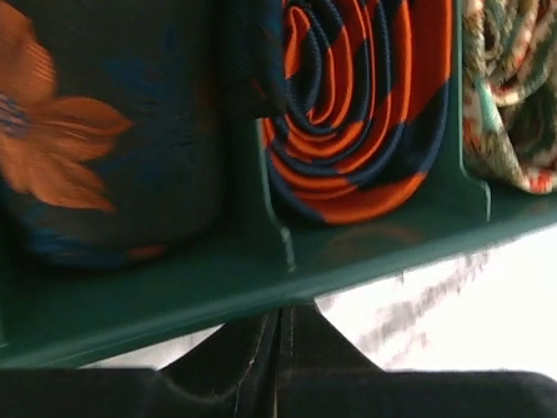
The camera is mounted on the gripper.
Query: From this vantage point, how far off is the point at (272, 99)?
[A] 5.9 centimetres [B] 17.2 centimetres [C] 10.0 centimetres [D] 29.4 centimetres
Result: C
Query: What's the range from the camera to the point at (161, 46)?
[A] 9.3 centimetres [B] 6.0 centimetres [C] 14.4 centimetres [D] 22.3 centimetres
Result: A
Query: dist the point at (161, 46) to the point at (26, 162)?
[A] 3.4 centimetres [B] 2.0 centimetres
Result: A
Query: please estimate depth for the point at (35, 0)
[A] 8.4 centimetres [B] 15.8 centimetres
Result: A
